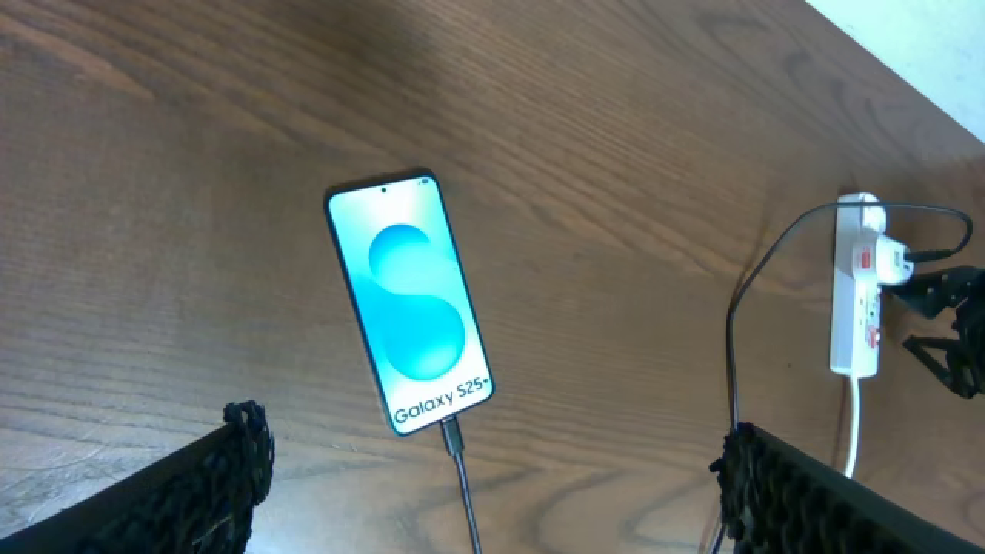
As a shutter curtain closes across the frame starting from the left, which is hidden last, the white adapter at (870, 254) or the phone at (385, 210)?

The white adapter.

Dragging both straight at the camera, does the phone at (385, 210) reach it after the white adapter at (870, 254)?

No.

If the camera fired its flash, would the phone at (385, 210) catch less of that light than the white adapter at (870, 254)?

No.

Suppose a robot drags the white adapter at (870, 254) a little to the left. Relative to the image, is that toward the centre or away from the centre?

Toward the centre.

